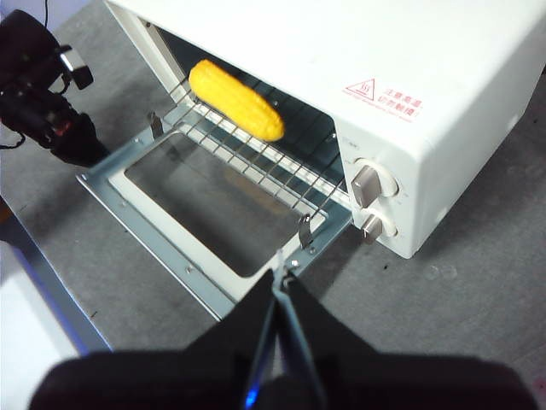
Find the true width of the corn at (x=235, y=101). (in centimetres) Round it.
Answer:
My estimate is 4cm.
